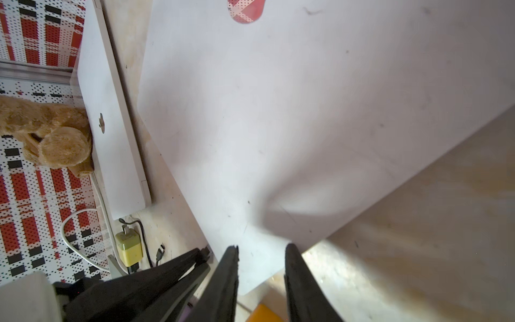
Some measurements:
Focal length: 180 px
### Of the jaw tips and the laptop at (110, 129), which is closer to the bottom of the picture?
The jaw tips are closer to the bottom edge than the laptop at (110, 129).

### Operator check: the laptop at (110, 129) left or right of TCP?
For the laptop at (110, 129), it's left.

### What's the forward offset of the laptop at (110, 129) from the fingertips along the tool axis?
Approx. 21.1 cm.

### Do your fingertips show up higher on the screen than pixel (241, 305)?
Yes.

